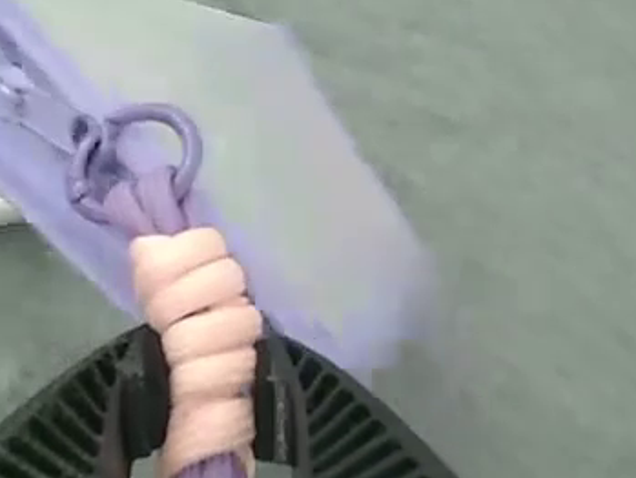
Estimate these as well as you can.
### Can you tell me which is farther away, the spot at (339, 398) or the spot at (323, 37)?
Out of the spot at (339, 398) and the spot at (323, 37), the one further from the camera is the spot at (323, 37).

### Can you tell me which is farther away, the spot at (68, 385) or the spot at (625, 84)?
Out of the spot at (68, 385) and the spot at (625, 84), the one further from the camera is the spot at (625, 84).

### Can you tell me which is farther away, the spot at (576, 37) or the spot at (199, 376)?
Out of the spot at (576, 37) and the spot at (199, 376), the one further from the camera is the spot at (576, 37).

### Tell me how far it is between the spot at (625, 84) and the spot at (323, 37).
The spot at (323, 37) lies at a distance from the spot at (625, 84) of about 18.5 centimeters.

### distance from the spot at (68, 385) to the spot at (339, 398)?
A string stretched from the spot at (68, 385) to the spot at (339, 398) would measure 3.7 centimeters.

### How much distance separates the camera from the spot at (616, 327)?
From the lens, the spot at (616, 327) is about 39.5 centimeters away.

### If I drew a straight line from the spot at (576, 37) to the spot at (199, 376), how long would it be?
The spot at (576, 37) and the spot at (199, 376) are 39.3 centimeters apart.

